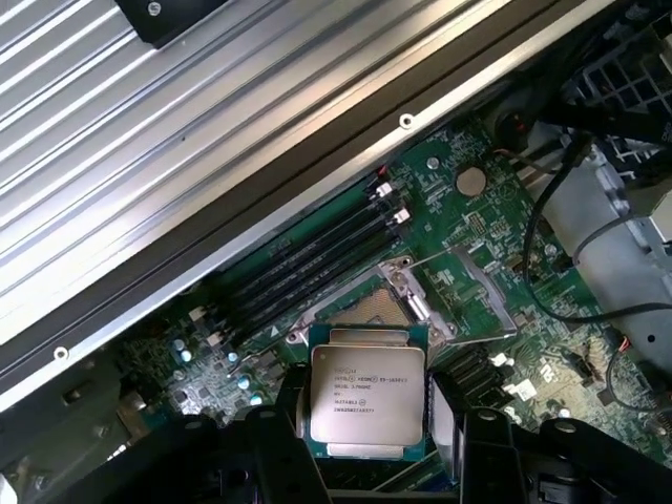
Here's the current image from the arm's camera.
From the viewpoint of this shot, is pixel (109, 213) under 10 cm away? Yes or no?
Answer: no
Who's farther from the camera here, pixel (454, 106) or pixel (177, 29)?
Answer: pixel (177, 29)
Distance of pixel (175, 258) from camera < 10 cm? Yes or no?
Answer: no
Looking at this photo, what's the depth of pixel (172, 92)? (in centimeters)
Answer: 30.7 cm
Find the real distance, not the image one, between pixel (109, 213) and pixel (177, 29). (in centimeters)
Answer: 14.4 cm
